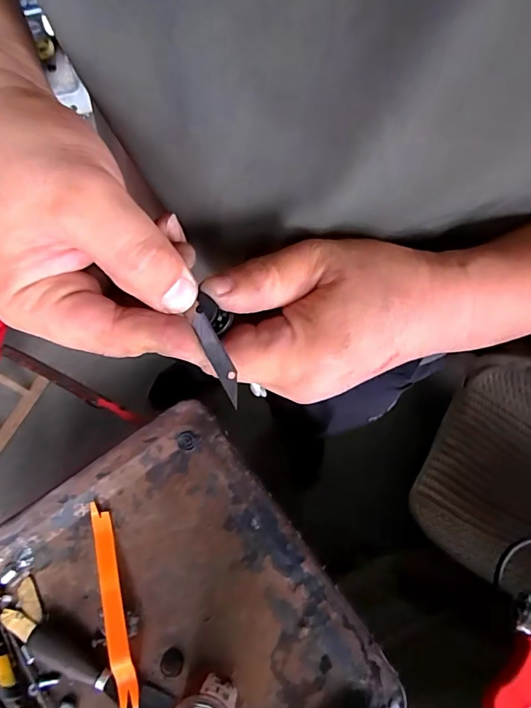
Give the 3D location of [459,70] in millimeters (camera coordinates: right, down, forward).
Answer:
(63, -92, 155)

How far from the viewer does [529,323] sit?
231 millimetres

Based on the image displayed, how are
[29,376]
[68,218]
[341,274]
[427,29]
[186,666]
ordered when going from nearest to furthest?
[427,29], [68,218], [341,274], [186,666], [29,376]

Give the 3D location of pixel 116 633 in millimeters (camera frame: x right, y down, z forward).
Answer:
(-149, 278, 426)

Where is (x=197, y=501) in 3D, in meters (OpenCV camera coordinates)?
(-0.077, 0.167, 0.494)

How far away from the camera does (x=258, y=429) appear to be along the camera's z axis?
1215mm

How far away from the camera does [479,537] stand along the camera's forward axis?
0.862m

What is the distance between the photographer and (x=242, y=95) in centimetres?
19.7

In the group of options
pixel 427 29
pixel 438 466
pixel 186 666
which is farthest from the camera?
pixel 438 466

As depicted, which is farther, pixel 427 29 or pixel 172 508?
pixel 172 508

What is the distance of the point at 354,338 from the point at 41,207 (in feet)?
0.459

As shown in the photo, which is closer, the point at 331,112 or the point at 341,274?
the point at 331,112

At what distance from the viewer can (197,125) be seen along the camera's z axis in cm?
21.3

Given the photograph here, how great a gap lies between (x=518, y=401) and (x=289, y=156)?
1059mm

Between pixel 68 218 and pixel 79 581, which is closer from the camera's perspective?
pixel 68 218

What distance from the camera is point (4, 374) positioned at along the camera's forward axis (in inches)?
49.36

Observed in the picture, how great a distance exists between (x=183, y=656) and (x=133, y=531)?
13.5cm

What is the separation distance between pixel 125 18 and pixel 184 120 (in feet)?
0.140

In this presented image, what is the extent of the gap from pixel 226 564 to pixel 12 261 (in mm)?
399

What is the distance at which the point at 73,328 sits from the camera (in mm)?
189

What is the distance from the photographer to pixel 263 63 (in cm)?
18.4

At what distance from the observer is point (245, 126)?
207mm

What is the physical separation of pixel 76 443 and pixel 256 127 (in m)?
1.199
